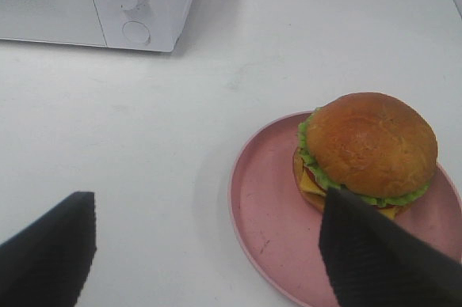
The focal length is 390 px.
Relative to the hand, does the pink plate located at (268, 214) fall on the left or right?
Right.
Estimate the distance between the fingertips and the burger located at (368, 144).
24.1 centimetres.
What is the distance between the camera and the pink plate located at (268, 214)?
38.5 centimetres.
